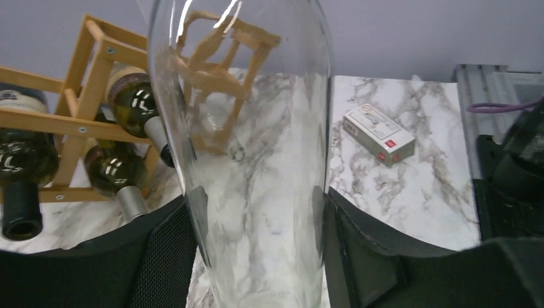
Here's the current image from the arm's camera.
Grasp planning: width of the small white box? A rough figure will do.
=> Around 0.06 m
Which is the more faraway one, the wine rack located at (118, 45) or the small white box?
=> The small white box
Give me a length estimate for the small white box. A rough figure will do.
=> Around 0.12 m
